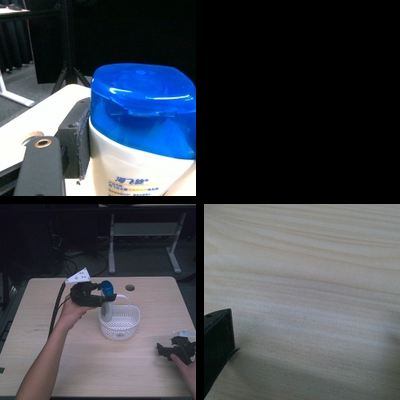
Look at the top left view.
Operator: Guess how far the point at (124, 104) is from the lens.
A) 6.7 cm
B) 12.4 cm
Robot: A) 6.7 cm
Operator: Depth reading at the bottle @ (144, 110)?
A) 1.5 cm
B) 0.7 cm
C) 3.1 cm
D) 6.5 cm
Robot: D) 6.5 cm
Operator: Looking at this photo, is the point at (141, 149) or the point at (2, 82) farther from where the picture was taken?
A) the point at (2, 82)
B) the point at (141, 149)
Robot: A) the point at (2, 82)
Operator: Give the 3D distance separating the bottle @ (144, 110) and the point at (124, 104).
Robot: 0.8 cm
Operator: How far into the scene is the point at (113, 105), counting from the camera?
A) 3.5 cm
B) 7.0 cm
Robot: B) 7.0 cm
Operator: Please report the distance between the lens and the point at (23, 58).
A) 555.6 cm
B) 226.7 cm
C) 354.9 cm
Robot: B) 226.7 cm
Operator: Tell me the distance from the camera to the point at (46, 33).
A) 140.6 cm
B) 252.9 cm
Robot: A) 140.6 cm
